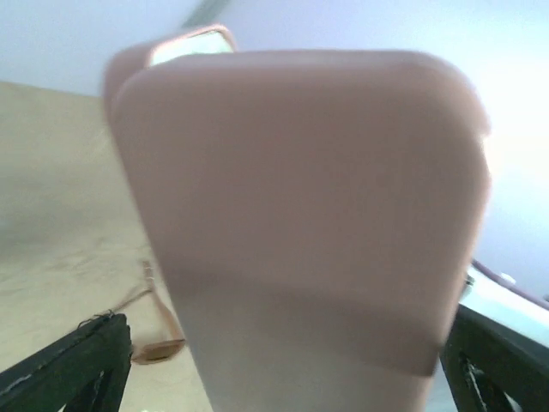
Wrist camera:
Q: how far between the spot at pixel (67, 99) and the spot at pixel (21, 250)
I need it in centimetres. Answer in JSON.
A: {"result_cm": 38.7}
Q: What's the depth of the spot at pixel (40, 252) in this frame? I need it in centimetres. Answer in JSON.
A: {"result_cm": 42.8}
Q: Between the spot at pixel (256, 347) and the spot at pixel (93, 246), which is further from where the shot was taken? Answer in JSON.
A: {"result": "spot at pixel (93, 246)"}
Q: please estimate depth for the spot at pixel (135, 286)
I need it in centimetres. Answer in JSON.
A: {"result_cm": 51.0}
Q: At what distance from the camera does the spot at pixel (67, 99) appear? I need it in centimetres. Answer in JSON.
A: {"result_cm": 66.9}
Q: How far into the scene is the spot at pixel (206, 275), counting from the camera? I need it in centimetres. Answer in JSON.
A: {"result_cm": 7.4}
